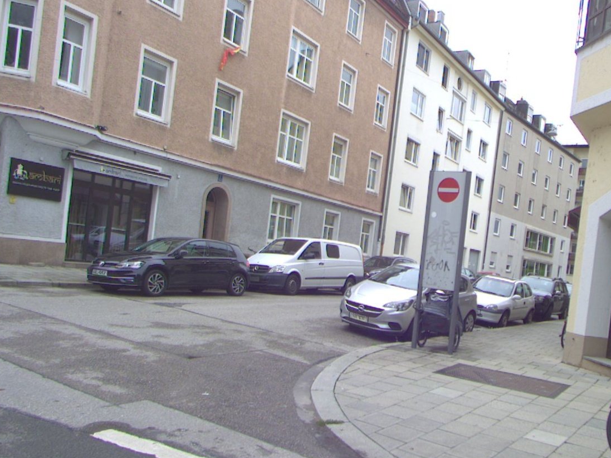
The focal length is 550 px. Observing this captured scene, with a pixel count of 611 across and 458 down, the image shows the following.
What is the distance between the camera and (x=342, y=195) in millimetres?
27285

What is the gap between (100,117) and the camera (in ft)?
56.9

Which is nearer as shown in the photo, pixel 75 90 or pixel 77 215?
pixel 75 90

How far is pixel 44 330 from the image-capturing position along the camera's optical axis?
791 cm

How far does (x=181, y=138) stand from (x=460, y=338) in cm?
1353

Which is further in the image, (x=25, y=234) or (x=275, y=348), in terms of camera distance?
(x=25, y=234)

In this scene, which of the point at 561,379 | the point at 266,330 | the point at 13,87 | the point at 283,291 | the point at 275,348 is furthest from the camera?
the point at 283,291

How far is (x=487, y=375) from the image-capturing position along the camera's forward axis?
281 inches

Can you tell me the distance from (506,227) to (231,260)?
36.8 metres

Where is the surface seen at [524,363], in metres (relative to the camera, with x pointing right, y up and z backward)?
(3.46, -2.05, -8.21)

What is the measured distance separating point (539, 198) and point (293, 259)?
134 ft

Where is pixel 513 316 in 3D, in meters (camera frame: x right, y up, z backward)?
(6.15, -2.48, -15.45)

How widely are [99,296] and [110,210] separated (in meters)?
6.39

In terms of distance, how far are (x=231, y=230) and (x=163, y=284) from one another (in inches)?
335

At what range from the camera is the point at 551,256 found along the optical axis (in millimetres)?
54473

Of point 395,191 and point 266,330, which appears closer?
point 266,330

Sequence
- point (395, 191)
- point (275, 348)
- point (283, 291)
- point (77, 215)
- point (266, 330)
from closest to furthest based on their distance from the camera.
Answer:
point (275, 348)
point (266, 330)
point (283, 291)
point (77, 215)
point (395, 191)

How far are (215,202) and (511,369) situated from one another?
1582 centimetres

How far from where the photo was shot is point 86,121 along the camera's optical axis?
16517 mm

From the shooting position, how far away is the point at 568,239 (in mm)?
57850

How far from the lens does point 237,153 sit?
21.7 meters

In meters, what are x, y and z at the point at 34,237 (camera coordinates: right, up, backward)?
(-7.23, -0.27, -16.16)

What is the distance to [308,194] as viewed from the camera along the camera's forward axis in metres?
24.9
